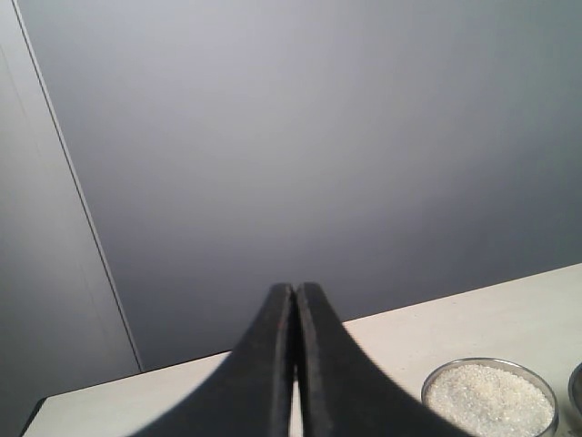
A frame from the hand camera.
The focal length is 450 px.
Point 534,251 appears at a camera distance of 1.120 m.
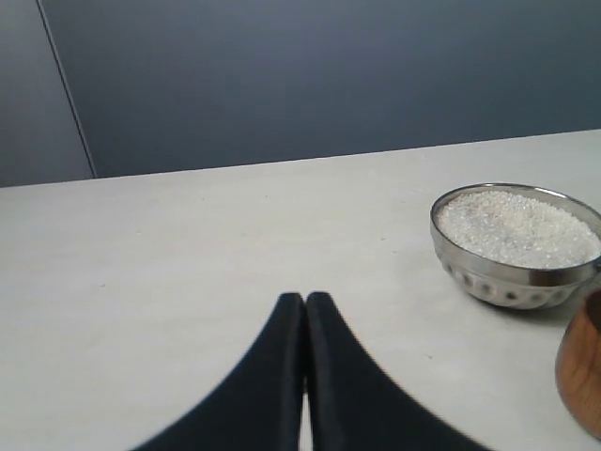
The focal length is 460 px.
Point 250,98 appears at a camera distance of 0.903 m.
